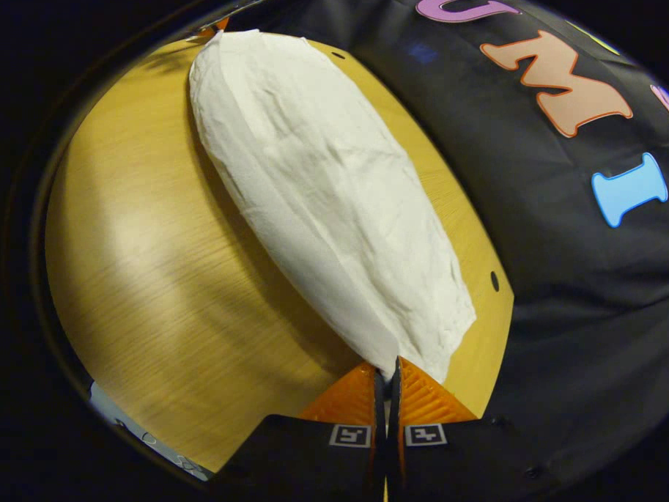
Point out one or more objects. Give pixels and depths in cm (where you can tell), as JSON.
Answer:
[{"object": "table", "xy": [158, 285]}, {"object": "trousers", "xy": [327, 189]}, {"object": "wall cloth", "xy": [576, 270], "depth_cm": 40.3}]

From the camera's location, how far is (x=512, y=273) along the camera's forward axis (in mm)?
566

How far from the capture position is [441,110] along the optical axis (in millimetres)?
494

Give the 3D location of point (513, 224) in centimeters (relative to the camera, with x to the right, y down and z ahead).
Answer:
(48.6, -9.2, 50.7)

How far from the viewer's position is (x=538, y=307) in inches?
20.92

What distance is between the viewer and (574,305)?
0.437 meters

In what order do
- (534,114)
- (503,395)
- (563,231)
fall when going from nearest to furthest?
(534,114), (563,231), (503,395)

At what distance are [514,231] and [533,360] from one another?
21.58 inches

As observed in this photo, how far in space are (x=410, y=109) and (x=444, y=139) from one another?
0.507ft

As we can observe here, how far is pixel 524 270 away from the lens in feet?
1.745

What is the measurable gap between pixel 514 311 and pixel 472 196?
46.8cm

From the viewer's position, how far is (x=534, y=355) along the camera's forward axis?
0.526m

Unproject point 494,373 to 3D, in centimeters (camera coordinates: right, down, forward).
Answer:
(29.5, 27.4, 31.7)

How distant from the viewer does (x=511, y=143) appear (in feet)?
1.347

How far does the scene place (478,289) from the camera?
393mm

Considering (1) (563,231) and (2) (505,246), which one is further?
(2) (505,246)

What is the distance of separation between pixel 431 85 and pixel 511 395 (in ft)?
3.824

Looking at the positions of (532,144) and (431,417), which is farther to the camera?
(532,144)
